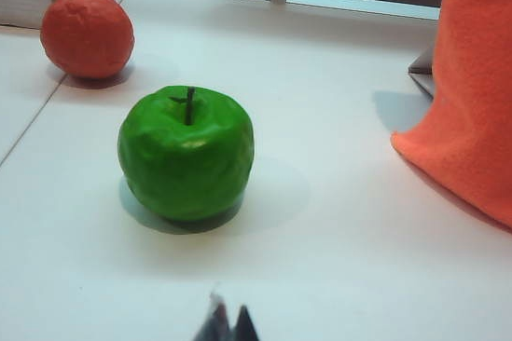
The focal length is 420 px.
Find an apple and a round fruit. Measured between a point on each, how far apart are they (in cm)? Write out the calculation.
Apple: pixel (186, 156), depth ≈ 22.3 cm
Round fruit: pixel (87, 34), depth ≈ 34.1 cm
Difference across the image ≈ 14.1 cm
Depth difference = 34.1 - 22.3 = 11.8 cm
Straight-line distance = sqrt(difference across the image^2 + depth difference^2) = sqrt(14.1^2 + 11.8^2) = 18.4 cm
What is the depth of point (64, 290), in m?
0.222
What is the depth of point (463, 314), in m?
0.240
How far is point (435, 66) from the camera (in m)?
0.324
